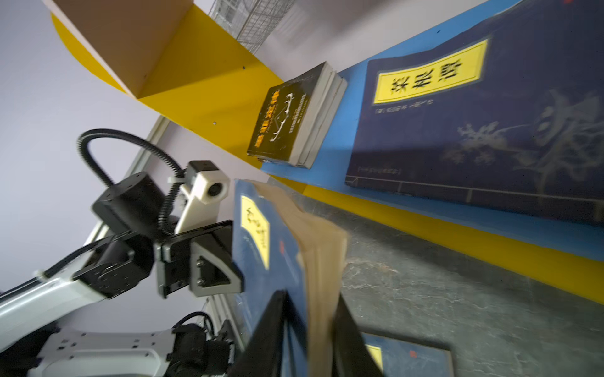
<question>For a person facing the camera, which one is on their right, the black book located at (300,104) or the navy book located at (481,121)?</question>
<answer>the black book</answer>
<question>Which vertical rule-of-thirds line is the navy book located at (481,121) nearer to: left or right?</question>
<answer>right</answer>
